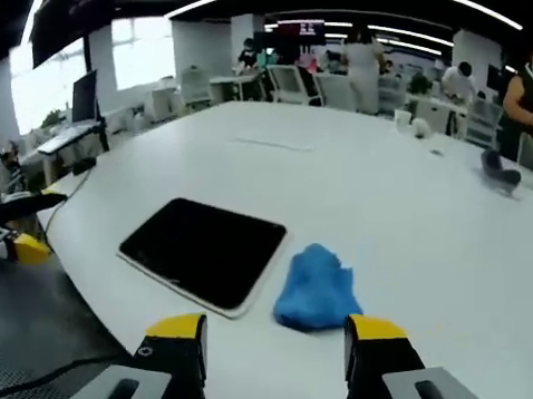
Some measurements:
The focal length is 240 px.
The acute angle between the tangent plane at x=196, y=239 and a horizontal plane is 1°.
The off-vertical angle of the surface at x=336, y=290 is 61°.
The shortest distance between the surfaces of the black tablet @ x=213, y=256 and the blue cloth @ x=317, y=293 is 3 cm.
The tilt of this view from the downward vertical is 57°.
